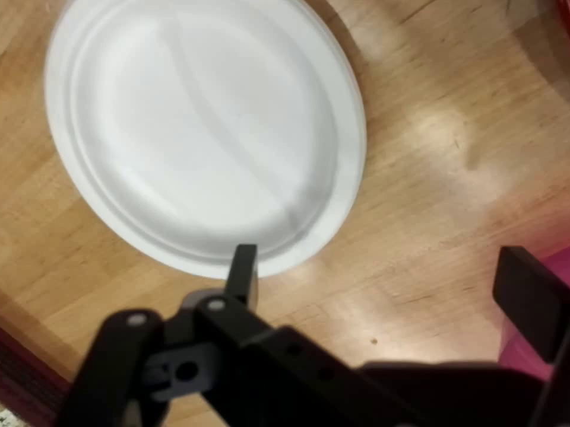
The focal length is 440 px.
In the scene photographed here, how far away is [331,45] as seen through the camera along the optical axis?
0.169 m

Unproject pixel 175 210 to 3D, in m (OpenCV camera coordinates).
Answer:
(-0.057, -0.002, 0.230)

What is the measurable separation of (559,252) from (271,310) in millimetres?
156

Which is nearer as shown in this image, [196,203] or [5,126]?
[196,203]

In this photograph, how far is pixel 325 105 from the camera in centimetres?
17.9

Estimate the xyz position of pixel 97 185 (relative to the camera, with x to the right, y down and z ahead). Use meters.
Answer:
(-0.097, -0.014, 0.228)

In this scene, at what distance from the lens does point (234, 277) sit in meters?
0.131

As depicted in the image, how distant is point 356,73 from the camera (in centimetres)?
18.3

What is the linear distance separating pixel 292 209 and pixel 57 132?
12.1 centimetres

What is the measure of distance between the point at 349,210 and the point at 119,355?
124 millimetres

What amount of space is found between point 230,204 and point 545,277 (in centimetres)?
14.4

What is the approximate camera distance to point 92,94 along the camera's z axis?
0.683ft

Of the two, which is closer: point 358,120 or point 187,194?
point 358,120

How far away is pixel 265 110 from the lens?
19.4cm

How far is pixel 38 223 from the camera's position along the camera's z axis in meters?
0.281

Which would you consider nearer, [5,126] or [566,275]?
[566,275]

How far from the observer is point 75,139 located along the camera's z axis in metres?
0.217
